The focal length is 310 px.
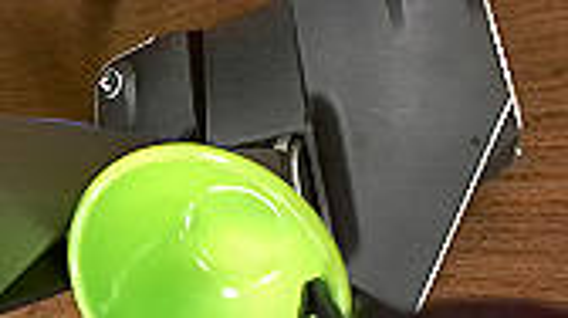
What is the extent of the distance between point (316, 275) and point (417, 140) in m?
0.289

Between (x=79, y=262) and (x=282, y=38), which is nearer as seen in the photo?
(x=79, y=262)

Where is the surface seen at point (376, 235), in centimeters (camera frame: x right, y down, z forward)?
(11.2, 9.1, 36.5)

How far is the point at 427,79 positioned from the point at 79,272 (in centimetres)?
38.1

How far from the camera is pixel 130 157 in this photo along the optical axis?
114 millimetres

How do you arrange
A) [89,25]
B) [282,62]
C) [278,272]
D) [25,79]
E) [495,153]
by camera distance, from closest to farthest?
1. [278,272]
2. [495,153]
3. [282,62]
4. [89,25]
5. [25,79]

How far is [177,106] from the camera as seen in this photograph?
0.512 metres

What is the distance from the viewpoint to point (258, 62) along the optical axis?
501mm

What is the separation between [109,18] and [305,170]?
2.876ft

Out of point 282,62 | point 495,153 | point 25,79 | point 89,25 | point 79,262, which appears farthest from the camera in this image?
point 25,79

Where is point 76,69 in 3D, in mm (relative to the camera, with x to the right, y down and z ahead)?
(-658, -285, 969)

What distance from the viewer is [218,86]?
52.7 cm

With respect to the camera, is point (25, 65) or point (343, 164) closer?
point (343, 164)

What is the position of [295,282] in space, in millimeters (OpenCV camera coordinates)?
(6, 60, 148)

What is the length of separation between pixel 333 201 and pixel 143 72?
1.354ft

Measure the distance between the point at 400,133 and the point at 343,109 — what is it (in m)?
0.077

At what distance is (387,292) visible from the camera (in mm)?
355

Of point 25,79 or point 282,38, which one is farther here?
point 25,79

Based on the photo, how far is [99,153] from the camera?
159mm

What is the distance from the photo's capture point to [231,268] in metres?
0.165

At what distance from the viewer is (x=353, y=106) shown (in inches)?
15.50

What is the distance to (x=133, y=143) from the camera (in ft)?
0.520

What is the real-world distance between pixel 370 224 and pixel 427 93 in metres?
0.173
